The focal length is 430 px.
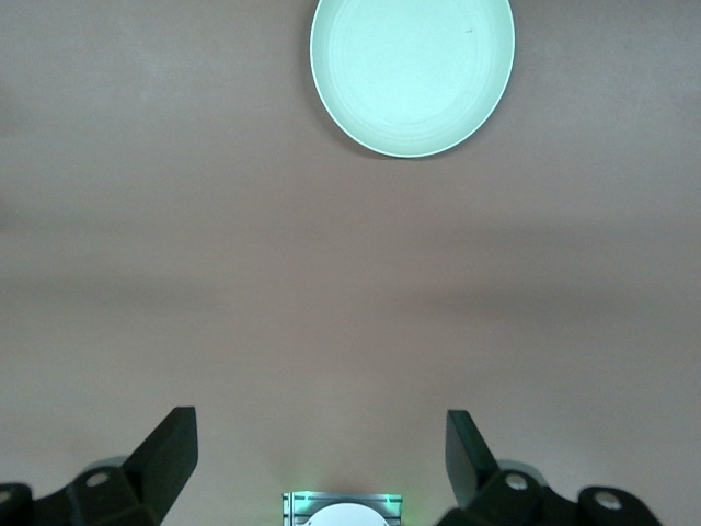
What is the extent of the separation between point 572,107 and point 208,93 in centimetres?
43.7

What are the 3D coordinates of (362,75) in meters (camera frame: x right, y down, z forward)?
(0.010, -0.222, 0.494)

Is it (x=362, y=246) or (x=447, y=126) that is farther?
(x=362, y=246)

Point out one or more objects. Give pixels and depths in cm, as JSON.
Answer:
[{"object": "mint plate", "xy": [412, 71], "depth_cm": 49.4}]

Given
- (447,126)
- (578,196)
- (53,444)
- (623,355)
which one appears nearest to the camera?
(447,126)

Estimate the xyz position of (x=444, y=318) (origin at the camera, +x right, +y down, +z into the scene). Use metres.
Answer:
(0.128, 0.075, 0.597)

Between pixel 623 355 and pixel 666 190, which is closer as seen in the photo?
pixel 666 190

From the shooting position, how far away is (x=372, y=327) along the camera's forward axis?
60.0cm

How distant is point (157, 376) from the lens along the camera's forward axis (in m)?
0.624

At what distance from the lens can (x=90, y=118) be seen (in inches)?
20.04

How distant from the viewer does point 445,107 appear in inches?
19.95

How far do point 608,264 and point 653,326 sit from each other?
4.93 inches

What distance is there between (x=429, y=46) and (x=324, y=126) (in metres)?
0.152

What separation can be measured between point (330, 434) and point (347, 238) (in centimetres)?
31.7

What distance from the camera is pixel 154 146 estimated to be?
520 millimetres

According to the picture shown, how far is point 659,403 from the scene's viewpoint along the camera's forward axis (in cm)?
64.4

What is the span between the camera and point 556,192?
540 mm

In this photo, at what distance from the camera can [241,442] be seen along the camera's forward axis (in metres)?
0.664
